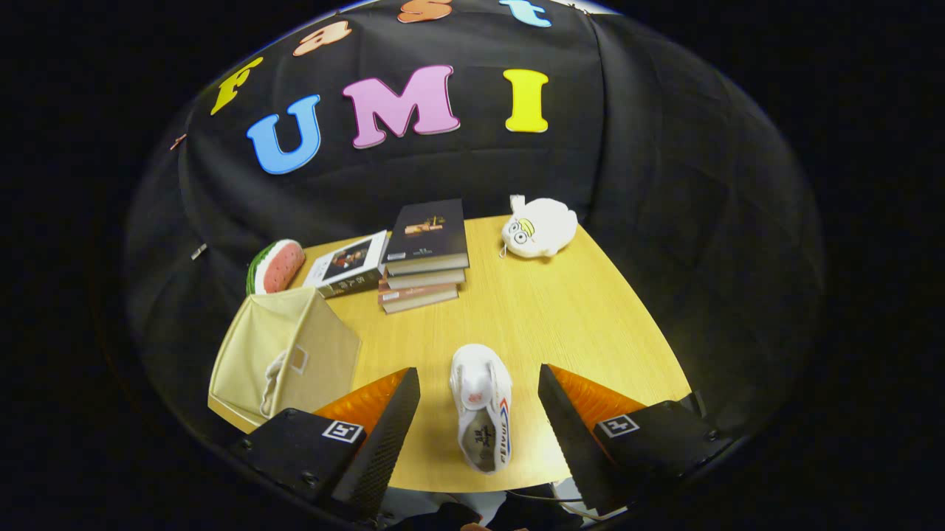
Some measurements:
Quick check: width of the white plush toy?
Approx. 16.9cm.
Tell me the distance between the white shoe at column 480, row 380 and the white plush toy at column 540, row 227.
Approx. 39.8cm.
In terms of depth, which comes first from the camera: the white plush toy or the white shoe?
The white shoe.
